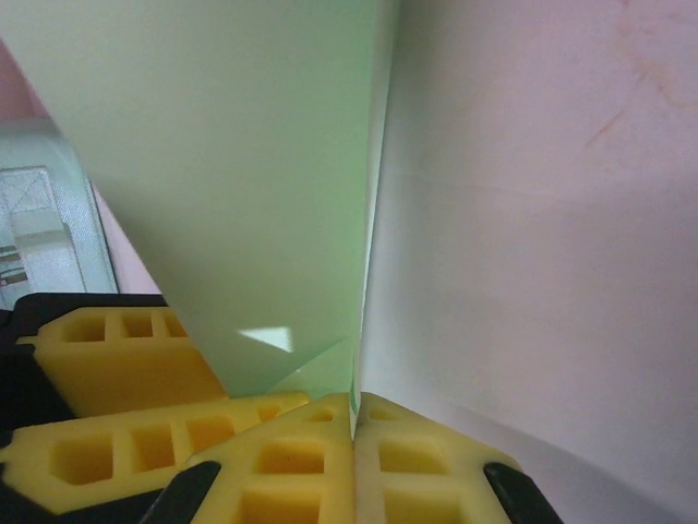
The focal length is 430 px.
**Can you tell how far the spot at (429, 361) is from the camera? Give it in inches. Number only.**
3.9

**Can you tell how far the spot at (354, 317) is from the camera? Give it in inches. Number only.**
3.9

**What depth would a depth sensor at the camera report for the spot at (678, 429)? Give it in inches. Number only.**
2.5

